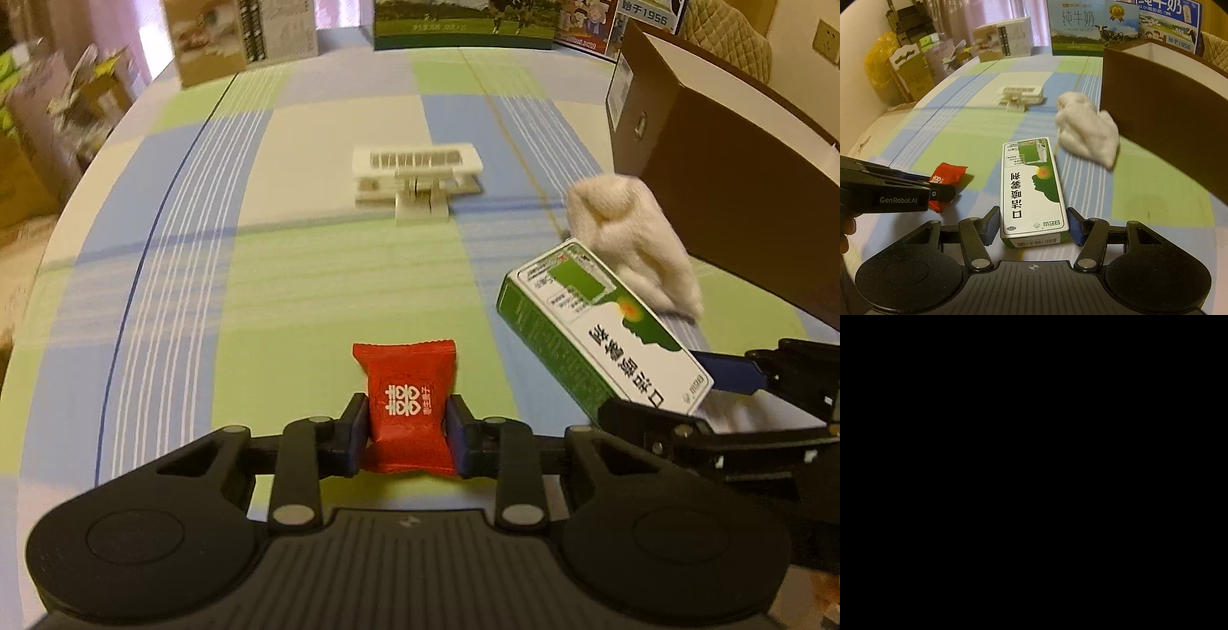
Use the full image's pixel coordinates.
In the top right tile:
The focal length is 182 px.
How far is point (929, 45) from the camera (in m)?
0.996
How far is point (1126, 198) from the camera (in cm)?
17.3
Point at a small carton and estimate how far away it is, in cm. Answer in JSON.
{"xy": [1002, 41], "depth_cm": 47.0}
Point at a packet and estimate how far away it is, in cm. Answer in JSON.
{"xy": [947, 174], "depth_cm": 19.3}
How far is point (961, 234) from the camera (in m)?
0.077
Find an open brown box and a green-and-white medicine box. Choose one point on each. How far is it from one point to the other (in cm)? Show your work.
Open brown box: at (1167, 109), depth ≈ 15.4 cm
Green-and-white medicine box: at (1034, 184), depth ≈ 14.8 cm
Gap across the image ≈ 16.8 cm
Depth gap = 15.4 - 14.8 = 0.6 cm
Straight-line distance = sqrt(gap across the image^2 + depth gap^2) = sqrt(16.8^2 + 0.6^2) = 16.8 cm
